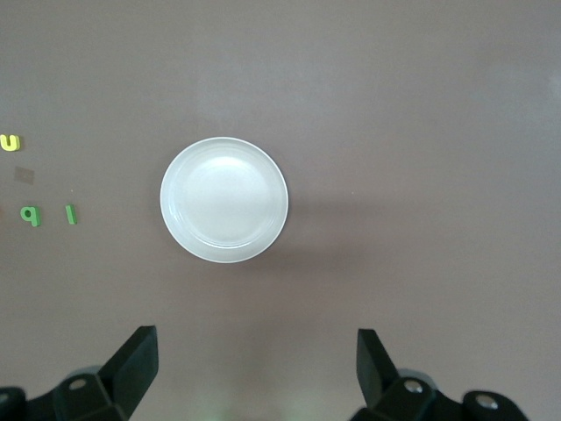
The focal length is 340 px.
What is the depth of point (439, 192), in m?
0.553
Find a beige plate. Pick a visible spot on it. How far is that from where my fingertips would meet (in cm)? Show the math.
Where the fingertips would meet: at (260, 335), depth ≈ 16.4 cm
Beige plate: at (223, 198), depth ≈ 54.5 cm
Ahead = object depth - fingertip depth = 54.5 - 16.4 = 38.1 cm
Right of the fingertips ≈ -8.3 cm
Down from the fingertips ≈ -8.1 cm
Straight-line distance = √(ahead² + right² + down²) = √(38.1² + (-8.3)² + (-8.1)²) = 39.8 cm
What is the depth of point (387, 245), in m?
0.570
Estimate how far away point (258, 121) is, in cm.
52.5
